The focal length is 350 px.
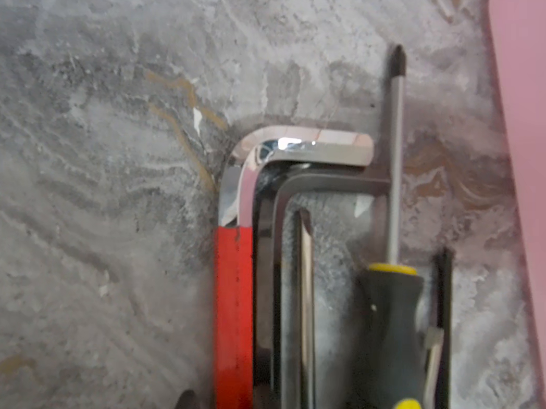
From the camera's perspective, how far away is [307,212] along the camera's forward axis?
0.115 metres

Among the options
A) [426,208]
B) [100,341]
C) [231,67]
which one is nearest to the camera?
[100,341]

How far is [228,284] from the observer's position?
0.096 meters

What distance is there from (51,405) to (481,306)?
14.6cm

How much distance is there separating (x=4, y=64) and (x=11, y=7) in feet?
0.052

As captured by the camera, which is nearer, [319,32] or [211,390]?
[211,390]

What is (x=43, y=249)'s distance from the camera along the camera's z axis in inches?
3.43

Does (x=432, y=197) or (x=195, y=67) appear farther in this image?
(x=432, y=197)

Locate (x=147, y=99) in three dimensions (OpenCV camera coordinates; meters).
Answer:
(-0.038, -0.030, 0.102)

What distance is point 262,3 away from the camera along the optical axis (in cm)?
11.9

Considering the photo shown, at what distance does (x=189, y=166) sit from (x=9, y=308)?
60 millimetres

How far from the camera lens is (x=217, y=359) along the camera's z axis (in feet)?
0.312

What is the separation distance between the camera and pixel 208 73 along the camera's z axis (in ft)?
0.360

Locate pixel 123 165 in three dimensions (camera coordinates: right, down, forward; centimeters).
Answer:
(-4.4, -1.0, 9.7)

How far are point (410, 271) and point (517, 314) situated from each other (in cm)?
6.4

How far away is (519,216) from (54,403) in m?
0.171

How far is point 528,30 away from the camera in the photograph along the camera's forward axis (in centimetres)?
13.7

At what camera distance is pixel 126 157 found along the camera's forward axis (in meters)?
0.098

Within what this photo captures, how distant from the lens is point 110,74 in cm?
9.8

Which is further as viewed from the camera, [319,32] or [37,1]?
[319,32]

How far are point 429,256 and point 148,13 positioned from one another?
0.122 meters

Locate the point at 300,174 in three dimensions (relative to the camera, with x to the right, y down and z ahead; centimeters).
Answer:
(0.8, -0.9, 11.1)

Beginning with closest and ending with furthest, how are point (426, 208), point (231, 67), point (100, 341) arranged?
point (100, 341) < point (231, 67) < point (426, 208)
